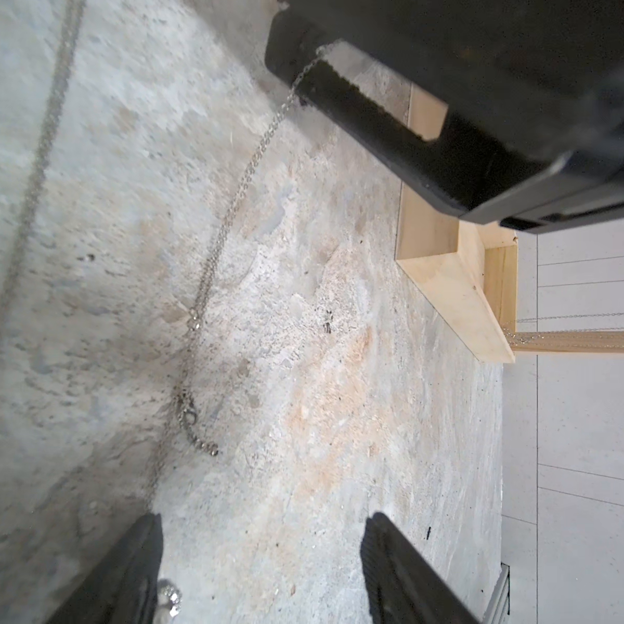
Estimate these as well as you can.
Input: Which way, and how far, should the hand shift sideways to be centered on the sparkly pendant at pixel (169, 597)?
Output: Left: 1.1 inches
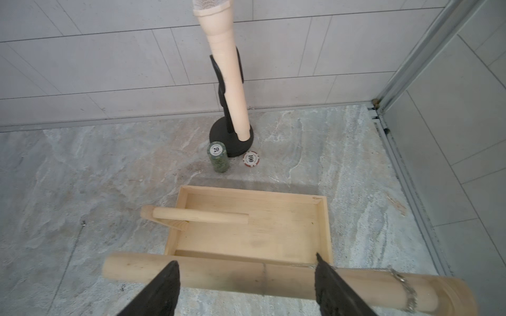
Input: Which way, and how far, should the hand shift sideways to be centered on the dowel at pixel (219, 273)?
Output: Left: 0.8 inches
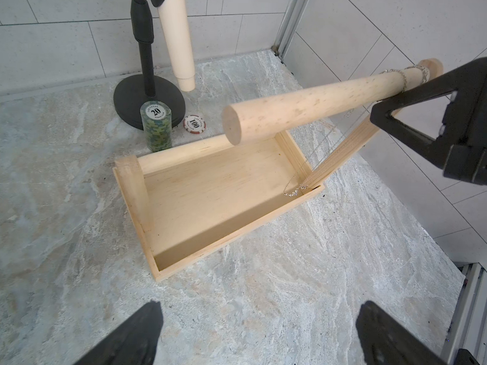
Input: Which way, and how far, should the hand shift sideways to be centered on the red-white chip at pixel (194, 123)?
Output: Left: 4.6 inches
